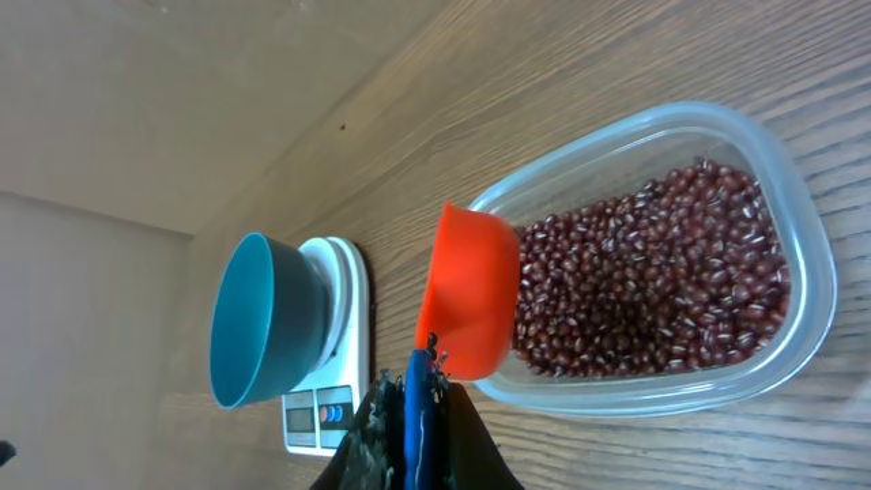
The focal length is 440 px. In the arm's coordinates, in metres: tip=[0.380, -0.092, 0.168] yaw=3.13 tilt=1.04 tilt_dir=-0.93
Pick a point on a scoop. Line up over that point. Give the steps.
Scoop: pixel (475, 289)
Going straight down, the gripper lands at: (637, 400)
Gap right in the image ≈ -0.020 m
Gap up in the image ≈ 0.035 m
Image right, in the arm's axes = (cos(yaw), sin(yaw)) = (cos(3.13), sin(3.13)) = (-1.000, 0.012)
Image up, in the arm's axes = (-sin(yaw), cos(yaw)) = (-0.012, -1.000)
Move = gap right · image right + gap up · image up = -0.020 · (-1.000, 0.012) + 0.035 · (-0.012, -1.000) = (0.020, -0.035) m
Target = tip + move = (0.380, -0.092) + (0.020, -0.035) = (0.400, -0.127) m
Distance to move = √(0.020² + (-0.035)²) = 0.040 m
Already lined up (within 0.02 m)? 0.040 ≥ 0.02, so no
